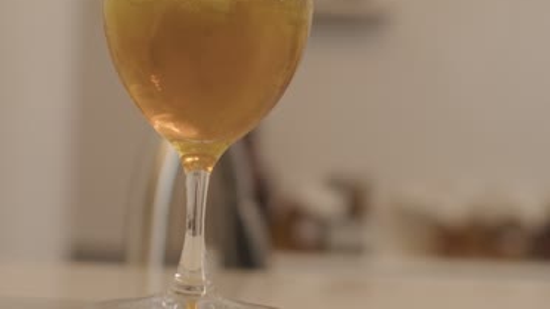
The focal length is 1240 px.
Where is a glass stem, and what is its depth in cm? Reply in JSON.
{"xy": [194, 238], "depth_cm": 44.8}
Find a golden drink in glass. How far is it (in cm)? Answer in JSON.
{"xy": [206, 42], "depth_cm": 44.4}
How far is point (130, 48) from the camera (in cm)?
45.6
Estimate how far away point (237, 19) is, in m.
0.445
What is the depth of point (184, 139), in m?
0.471
